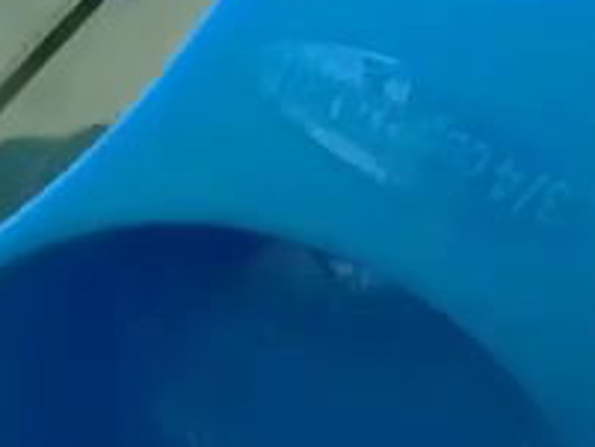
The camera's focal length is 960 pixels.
Need the farther of the point at <87, 119> and the point at <504, 247> from the camera.
The point at <87, 119>.

For this image, is the point at <303, 137> less than 5 cm away from the camera?
No.

What depth would a depth sensor at the camera report for the point at <549, 196>?
Approximately 9.0 cm.

Need depth of the point at <433, 75> from the camera.
Approximately 9.3 cm.

What's the distance to the point at <291, 84> from the camera position?
Approximately 9.4 cm.

i need the depth for the point at <324, 158>
Approximately 9.3 cm.

